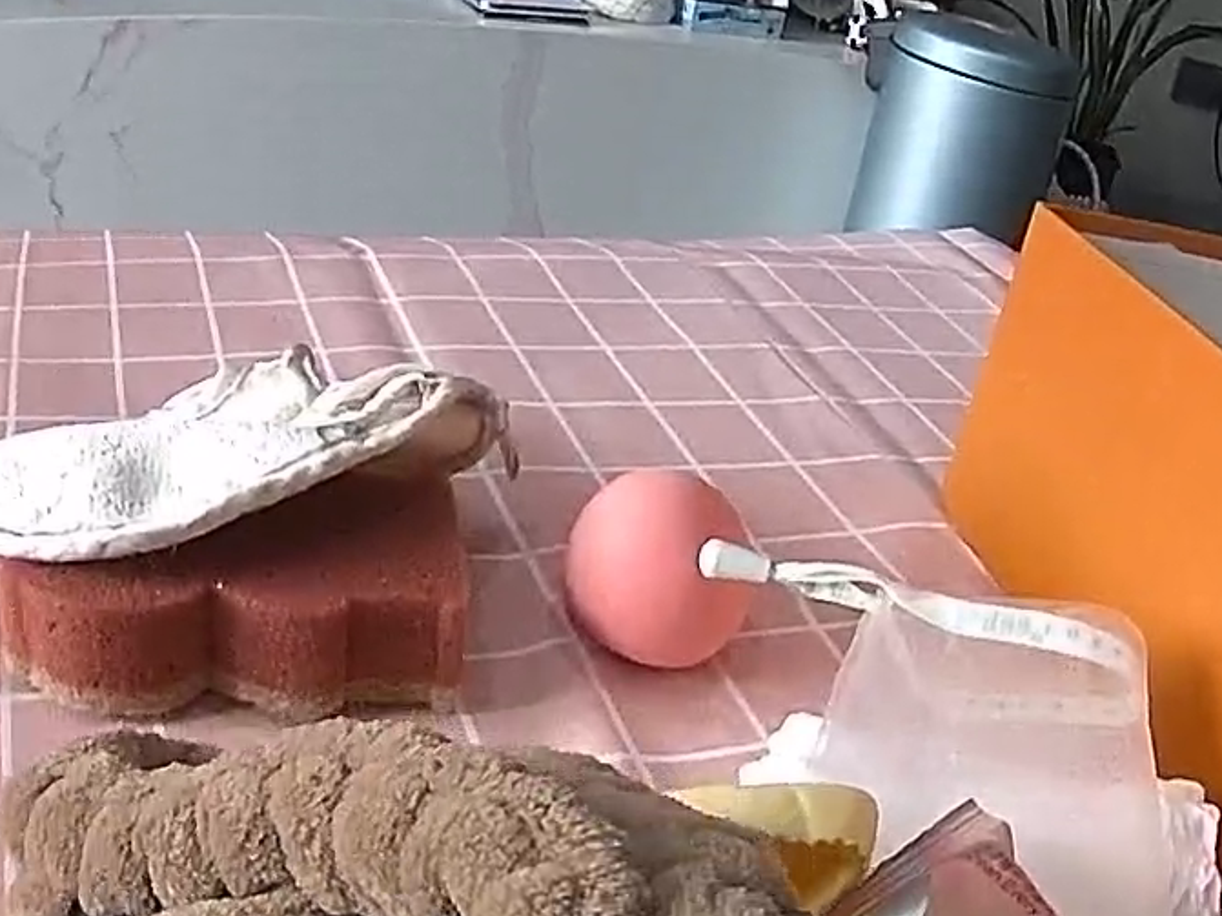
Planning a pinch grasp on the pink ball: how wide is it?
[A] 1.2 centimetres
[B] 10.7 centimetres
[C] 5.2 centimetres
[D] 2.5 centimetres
[C]
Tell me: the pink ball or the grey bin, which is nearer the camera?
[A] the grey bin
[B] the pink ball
[B]
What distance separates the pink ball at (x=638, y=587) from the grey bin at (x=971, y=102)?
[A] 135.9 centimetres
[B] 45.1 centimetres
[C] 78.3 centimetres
[A]
